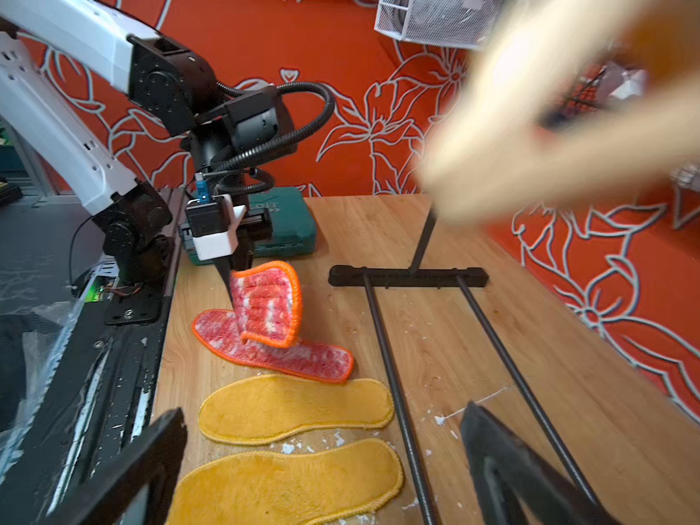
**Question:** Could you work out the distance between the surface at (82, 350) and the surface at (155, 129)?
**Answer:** Approximately 47.1 cm.

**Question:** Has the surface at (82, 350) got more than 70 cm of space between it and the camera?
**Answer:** no

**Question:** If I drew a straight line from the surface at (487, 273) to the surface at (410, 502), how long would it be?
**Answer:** Approximately 45.3 cm.

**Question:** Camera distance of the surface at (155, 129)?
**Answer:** It's about 61.8 cm away.

